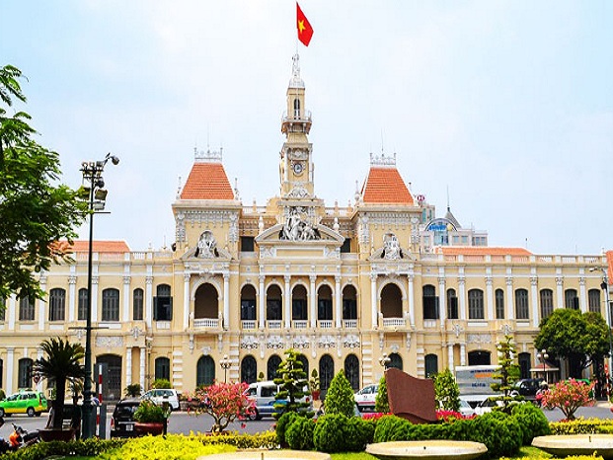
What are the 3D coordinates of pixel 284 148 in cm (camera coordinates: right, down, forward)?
(-144, -539, 5309)

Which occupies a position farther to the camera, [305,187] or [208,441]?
[305,187]

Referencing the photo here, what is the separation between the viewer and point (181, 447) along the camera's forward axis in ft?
51.5

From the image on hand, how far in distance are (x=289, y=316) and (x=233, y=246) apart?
18.4 ft

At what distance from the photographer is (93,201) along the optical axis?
70.9 feet

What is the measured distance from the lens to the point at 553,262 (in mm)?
53582

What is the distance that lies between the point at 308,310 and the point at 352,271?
12.5ft

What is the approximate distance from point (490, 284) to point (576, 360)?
7.20m

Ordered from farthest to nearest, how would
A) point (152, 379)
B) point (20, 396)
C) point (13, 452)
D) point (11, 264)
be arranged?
1. point (152, 379)
2. point (20, 396)
3. point (11, 264)
4. point (13, 452)

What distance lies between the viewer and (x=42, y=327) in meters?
48.8

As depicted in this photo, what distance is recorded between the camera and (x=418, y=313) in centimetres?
5130

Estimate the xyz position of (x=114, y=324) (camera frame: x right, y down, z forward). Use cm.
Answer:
(-1163, 572, 4868)

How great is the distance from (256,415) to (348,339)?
14654 millimetres

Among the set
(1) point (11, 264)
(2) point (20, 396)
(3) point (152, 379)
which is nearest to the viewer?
(1) point (11, 264)

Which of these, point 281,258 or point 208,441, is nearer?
point 208,441

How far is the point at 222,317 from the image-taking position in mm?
49172

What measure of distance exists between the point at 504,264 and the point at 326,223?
12056 mm

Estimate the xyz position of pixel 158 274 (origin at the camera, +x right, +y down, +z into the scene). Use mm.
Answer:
(-9239, 2803, 50034)

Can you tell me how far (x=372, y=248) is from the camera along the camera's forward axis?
169ft

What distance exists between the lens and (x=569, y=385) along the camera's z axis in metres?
26.2

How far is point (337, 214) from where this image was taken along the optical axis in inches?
2102

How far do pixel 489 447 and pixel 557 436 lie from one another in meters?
1.59
